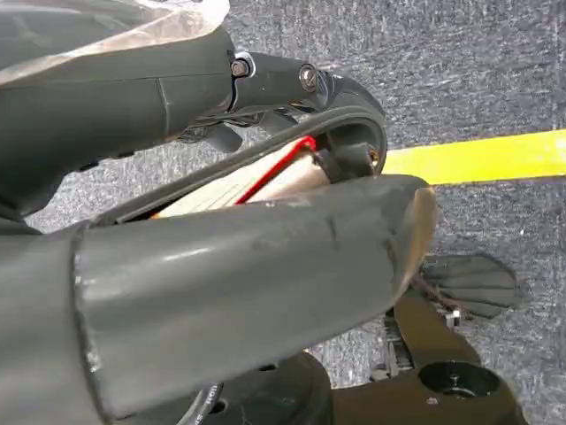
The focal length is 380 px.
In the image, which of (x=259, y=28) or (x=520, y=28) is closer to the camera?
(x=520, y=28)

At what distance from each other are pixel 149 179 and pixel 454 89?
74.4 cm

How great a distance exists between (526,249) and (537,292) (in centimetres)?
6.3

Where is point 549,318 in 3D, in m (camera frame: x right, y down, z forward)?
(0.373, 0.148, 0.520)

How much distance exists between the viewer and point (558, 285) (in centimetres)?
51.0

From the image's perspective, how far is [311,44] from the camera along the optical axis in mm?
684

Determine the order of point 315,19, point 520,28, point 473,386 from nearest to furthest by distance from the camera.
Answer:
point 473,386 < point 520,28 < point 315,19

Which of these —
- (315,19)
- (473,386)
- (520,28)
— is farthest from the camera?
(315,19)

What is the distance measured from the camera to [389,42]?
1.995 ft

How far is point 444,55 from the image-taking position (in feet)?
1.852

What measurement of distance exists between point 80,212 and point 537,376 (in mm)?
1200

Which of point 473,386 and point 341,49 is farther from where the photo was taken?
point 341,49

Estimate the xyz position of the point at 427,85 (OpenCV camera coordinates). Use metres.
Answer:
(0.224, -0.196, 0.582)

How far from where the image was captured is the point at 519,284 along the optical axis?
536 millimetres

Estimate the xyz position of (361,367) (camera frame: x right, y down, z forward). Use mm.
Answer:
(145, 287, 695)

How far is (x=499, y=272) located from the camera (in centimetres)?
54.1

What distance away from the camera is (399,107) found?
23.96 inches

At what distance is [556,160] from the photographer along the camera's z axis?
0.500m

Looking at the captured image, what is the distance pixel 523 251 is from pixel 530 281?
0.042 meters

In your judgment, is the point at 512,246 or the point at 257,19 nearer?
the point at 512,246

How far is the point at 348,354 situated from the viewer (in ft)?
2.316

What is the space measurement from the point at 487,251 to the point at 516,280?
5.4cm

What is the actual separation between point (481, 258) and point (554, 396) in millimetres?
213
